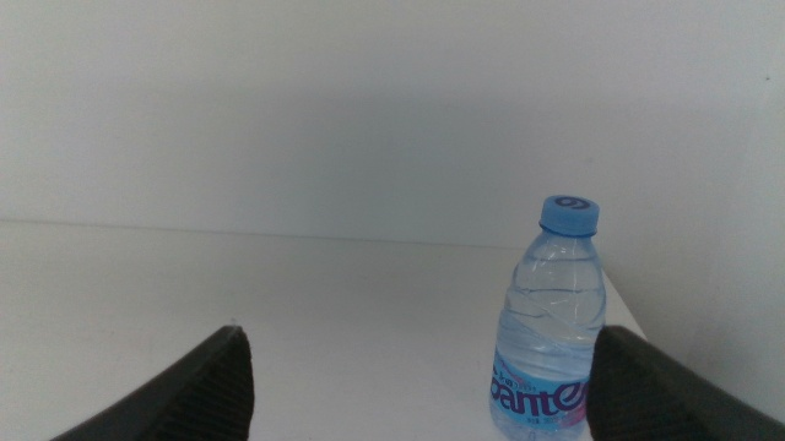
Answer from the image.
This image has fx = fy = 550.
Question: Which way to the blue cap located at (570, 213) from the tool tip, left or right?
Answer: right

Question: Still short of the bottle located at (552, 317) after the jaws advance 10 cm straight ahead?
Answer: yes

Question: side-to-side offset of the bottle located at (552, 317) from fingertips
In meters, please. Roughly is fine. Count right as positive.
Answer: 0.09

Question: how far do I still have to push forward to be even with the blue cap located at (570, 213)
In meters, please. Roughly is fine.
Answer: 0.19

